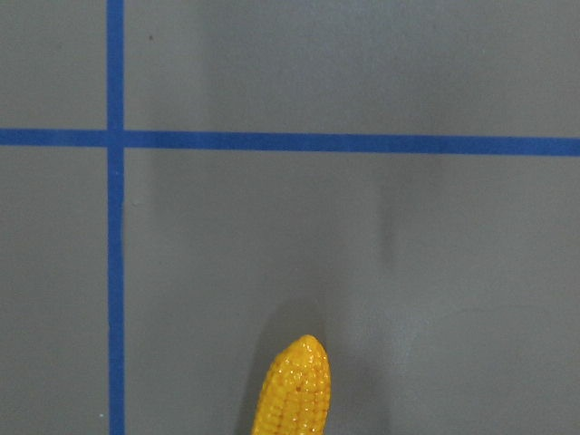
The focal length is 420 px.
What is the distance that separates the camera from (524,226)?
0.760 feet

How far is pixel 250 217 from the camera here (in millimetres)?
242

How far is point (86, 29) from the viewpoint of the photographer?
0.778 ft

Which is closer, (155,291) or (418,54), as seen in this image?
(418,54)

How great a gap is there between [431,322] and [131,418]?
0.634 ft

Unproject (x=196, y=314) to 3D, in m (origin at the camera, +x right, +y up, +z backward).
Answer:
(-0.056, -0.059, -0.251)

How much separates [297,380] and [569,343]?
6.17 inches

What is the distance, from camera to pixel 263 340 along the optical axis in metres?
0.25

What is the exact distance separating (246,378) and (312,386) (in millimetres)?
52

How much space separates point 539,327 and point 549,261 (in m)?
0.04

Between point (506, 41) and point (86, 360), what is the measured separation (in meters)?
0.30

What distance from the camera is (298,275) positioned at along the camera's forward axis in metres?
0.24

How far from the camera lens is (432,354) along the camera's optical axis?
0.798 feet

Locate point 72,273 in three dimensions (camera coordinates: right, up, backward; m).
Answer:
(-0.132, -0.035, -0.253)

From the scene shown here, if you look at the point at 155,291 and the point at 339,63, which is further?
the point at 155,291

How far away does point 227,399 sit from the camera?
25.5cm

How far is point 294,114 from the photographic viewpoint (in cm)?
23.4

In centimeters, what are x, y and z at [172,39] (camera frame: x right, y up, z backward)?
(-6.6, 9.9, -23.4)

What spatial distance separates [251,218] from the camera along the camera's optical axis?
9.53 inches

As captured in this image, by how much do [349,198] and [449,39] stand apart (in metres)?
0.10
